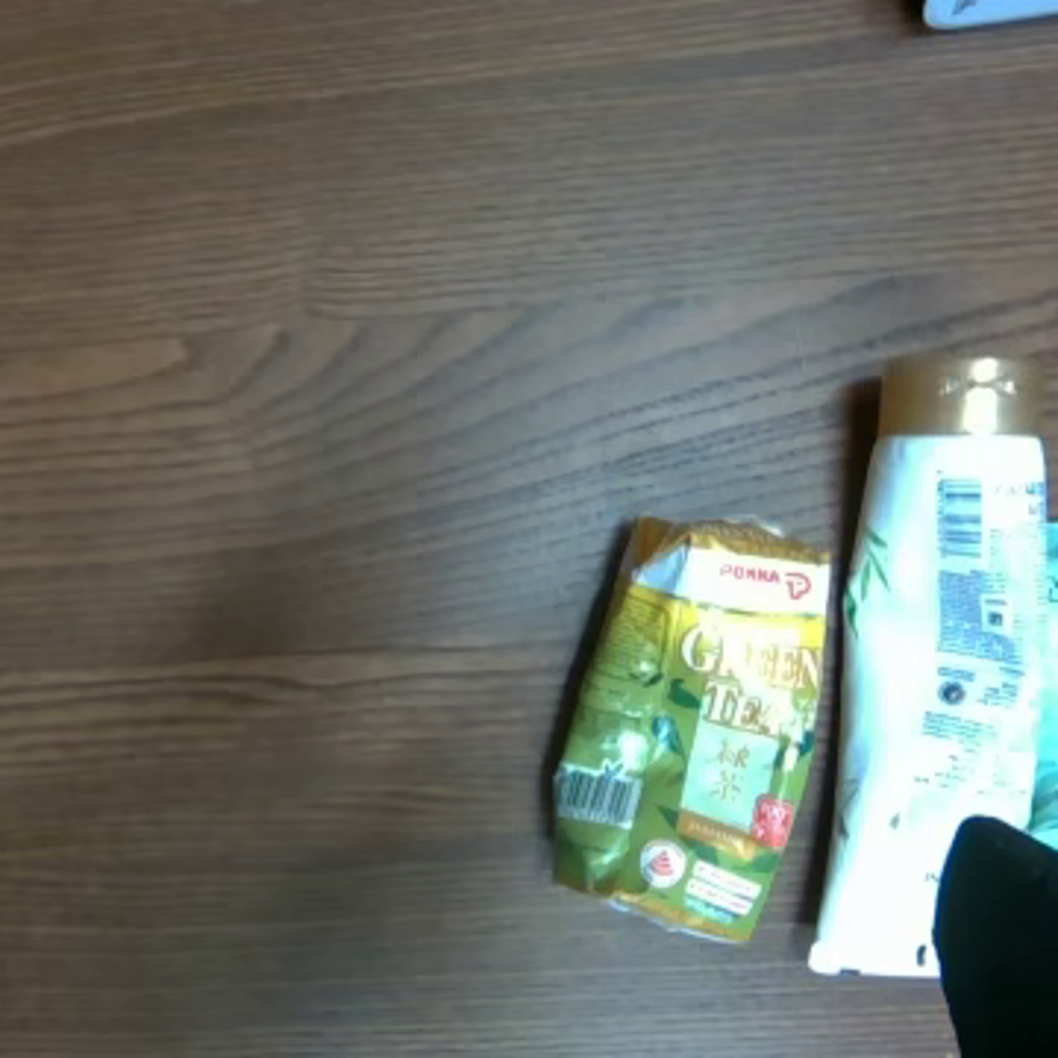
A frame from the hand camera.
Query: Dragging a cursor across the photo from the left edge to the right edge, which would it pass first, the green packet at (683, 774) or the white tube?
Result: the green packet
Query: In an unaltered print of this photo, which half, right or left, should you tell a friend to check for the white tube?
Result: right
